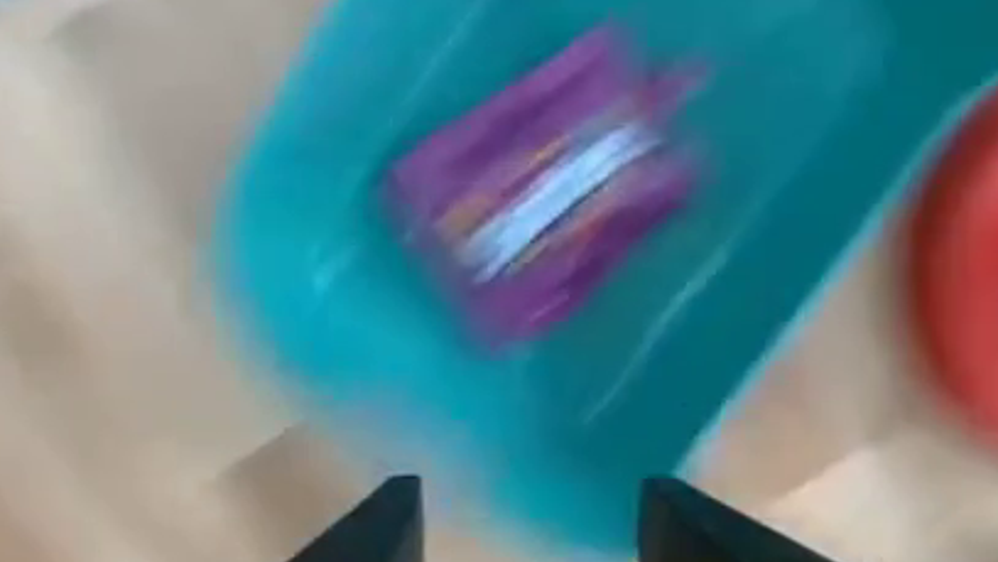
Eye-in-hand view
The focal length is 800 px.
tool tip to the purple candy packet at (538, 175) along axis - 16.3 cm
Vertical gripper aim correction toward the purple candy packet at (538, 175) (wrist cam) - Up
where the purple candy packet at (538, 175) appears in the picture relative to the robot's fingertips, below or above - Above
